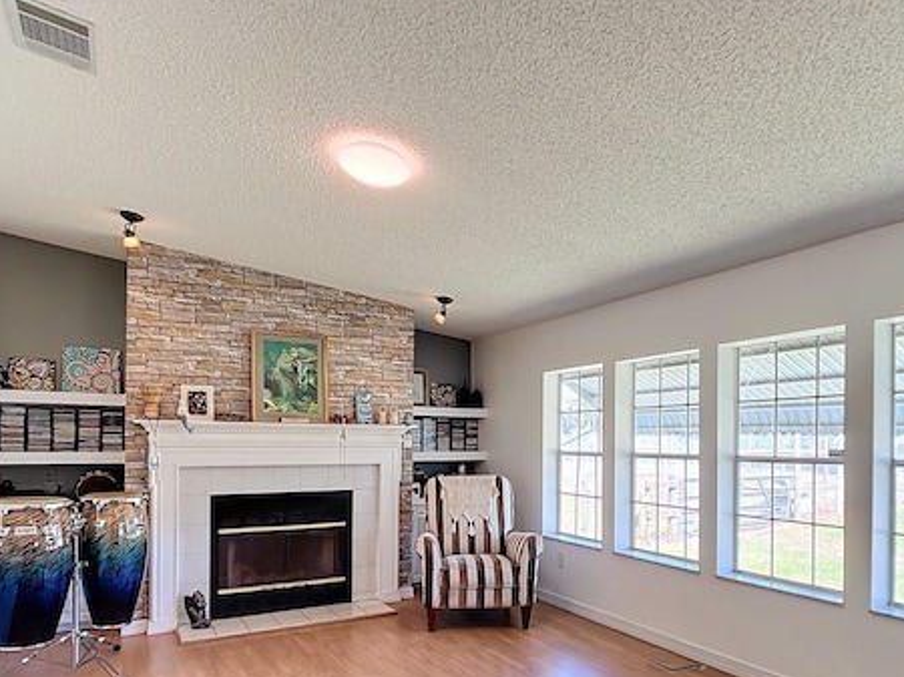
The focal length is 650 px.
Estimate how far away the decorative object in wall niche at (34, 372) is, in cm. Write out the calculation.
Edge pixels: (6, 372), (57, 375)
Real size ≈ 37.5 cm
Size in the image = √((57 − 6)² + (375 − 372)²) = 51 px
Depth = focal length × real size / size in the image = 650 × 37.5 / 51 = 477.9 cm
